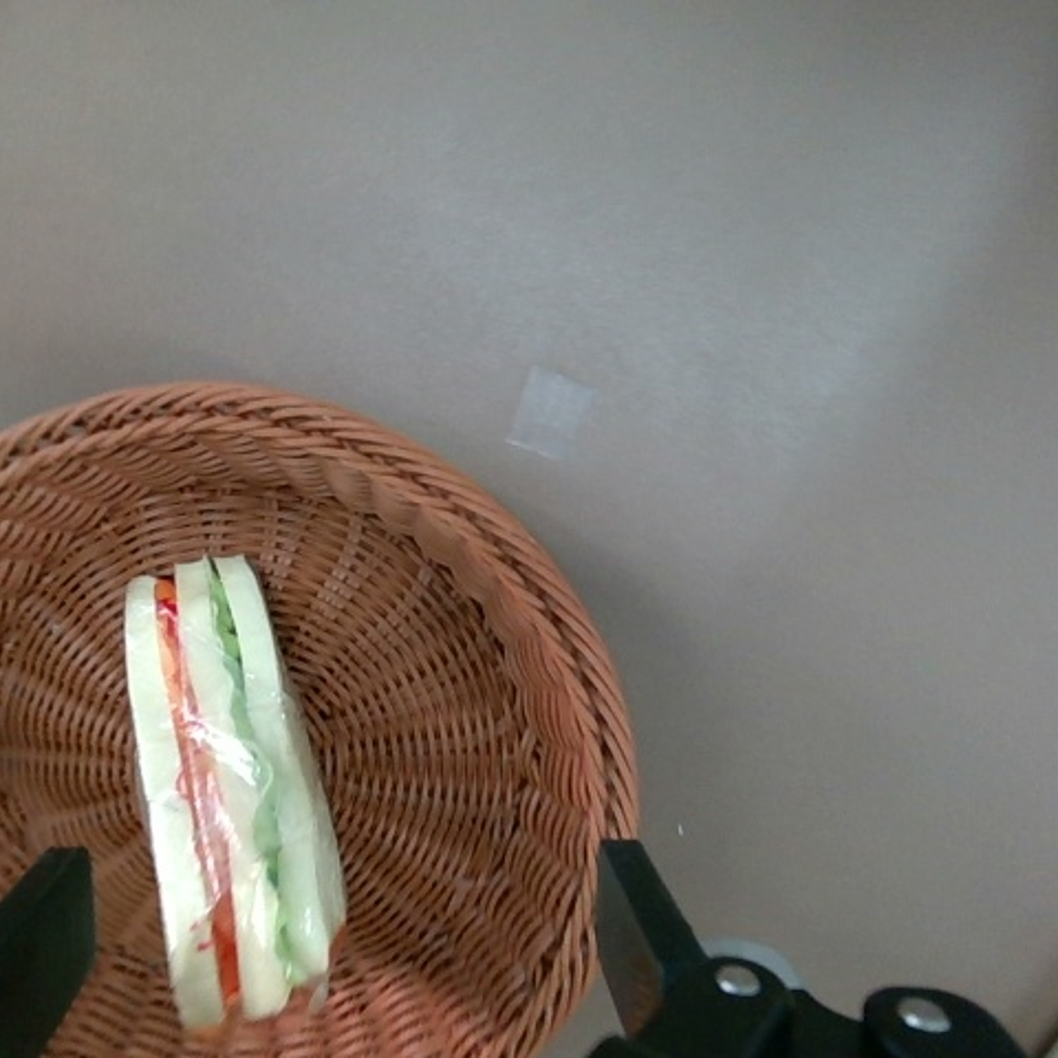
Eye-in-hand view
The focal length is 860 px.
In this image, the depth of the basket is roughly 33.3 centimeters.
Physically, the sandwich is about 15.1 centimeters in length.
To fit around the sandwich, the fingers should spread 5.4 centimeters.
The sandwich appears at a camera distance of 26.4 centimeters.
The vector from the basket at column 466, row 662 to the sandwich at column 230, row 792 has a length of 10.8 centimeters.
